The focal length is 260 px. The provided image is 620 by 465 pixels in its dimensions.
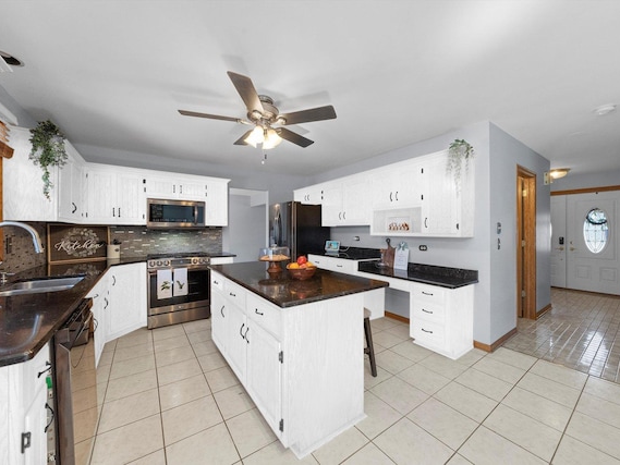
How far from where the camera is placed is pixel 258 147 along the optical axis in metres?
3.73

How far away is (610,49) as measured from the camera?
5.32 ft

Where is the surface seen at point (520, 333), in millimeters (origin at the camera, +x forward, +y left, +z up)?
(3194, -2642, -1269)

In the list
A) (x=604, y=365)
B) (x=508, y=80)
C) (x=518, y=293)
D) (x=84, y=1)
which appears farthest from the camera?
(x=518, y=293)

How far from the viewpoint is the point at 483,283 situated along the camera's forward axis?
279cm

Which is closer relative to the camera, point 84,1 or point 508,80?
point 84,1

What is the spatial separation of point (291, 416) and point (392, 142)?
322 centimetres

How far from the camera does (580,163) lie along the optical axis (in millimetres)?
4297

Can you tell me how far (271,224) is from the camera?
501 cm

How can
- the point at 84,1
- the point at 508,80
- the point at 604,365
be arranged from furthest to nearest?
the point at 604,365 → the point at 508,80 → the point at 84,1

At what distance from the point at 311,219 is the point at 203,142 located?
6.87 ft

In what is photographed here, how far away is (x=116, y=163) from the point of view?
4.01 meters

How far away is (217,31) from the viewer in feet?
5.25

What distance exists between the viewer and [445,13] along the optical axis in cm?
141

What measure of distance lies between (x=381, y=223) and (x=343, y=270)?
0.92 meters

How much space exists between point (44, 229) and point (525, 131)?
18.7 ft

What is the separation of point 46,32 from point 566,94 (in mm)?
3792

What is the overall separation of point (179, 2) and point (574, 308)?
6.33m

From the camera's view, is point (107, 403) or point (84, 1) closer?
point (84, 1)

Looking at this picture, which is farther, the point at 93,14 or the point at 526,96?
the point at 526,96

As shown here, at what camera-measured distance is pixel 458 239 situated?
3059mm

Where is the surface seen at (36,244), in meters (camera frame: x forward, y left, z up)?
(1.80, 1.78, -0.08)

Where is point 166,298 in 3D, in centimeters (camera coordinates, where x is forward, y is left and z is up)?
(367, 194, -90)
